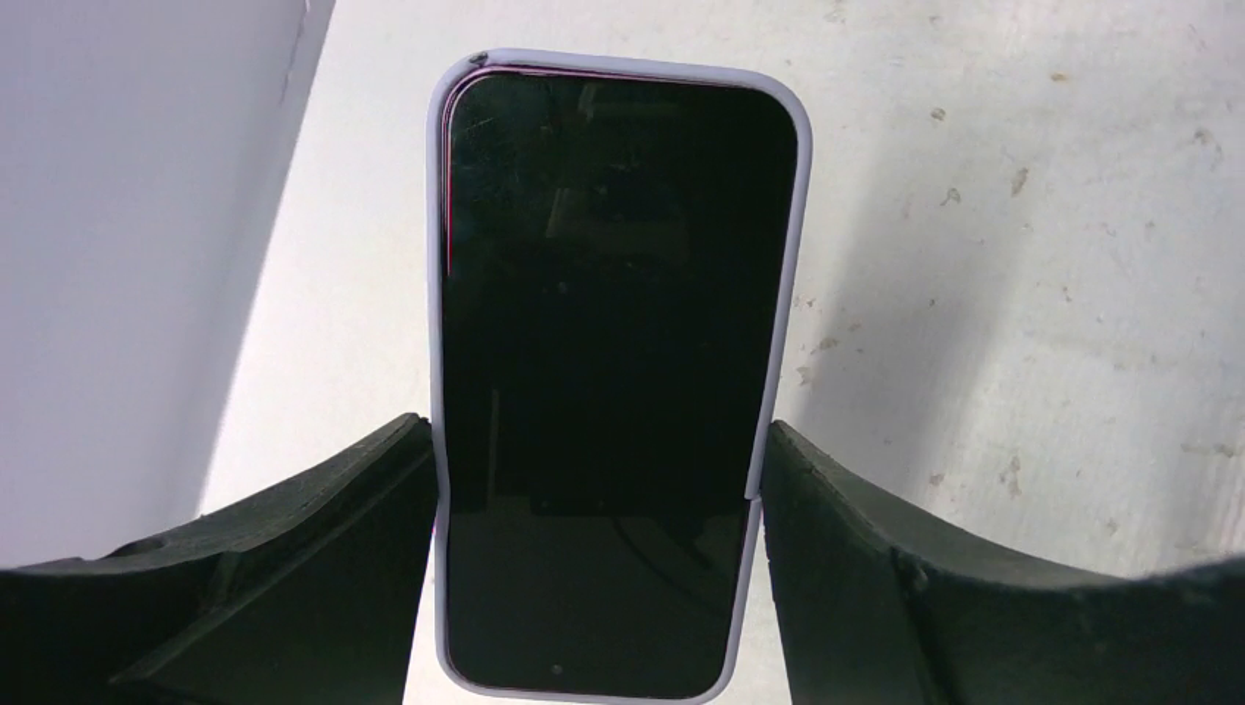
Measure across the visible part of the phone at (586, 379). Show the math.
True span ≈ 7.1 cm
Opposite edges: (434, 366), (774, 395)
Span in pixels = sqrt((774 - 434)^2 + (395 - 366)^2) = 341 px
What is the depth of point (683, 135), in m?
0.119
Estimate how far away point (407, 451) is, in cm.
12.3
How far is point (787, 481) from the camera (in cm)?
11.9
